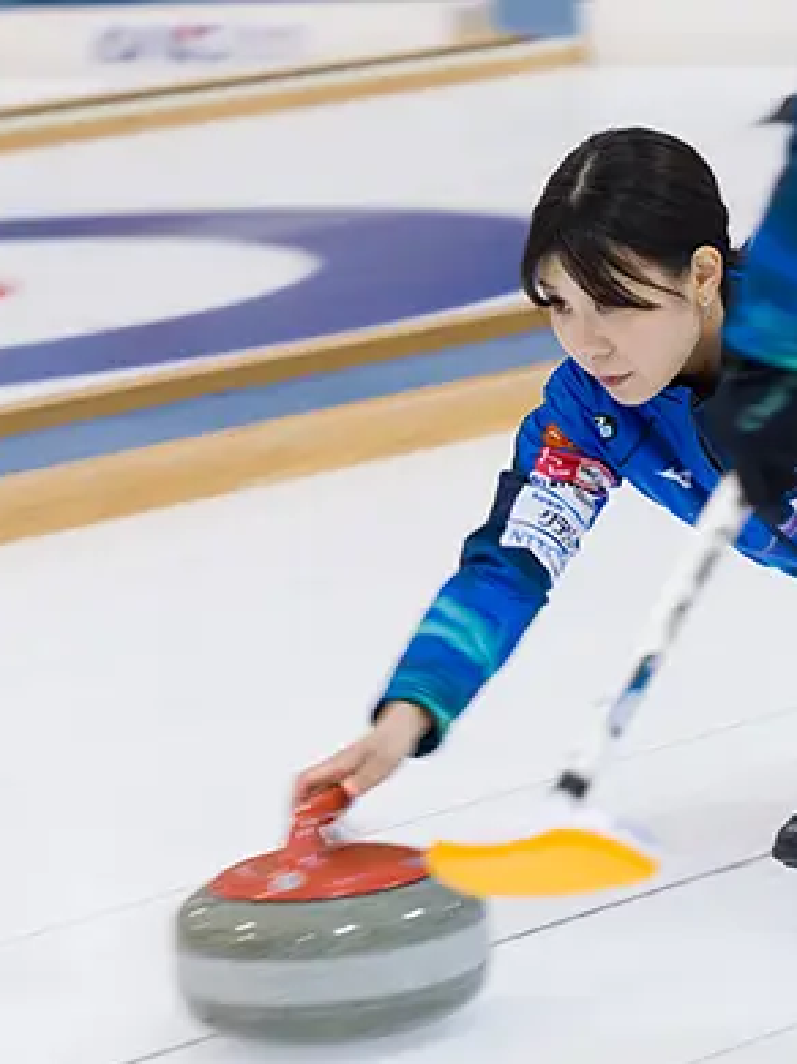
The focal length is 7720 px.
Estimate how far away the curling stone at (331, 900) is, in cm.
671.6
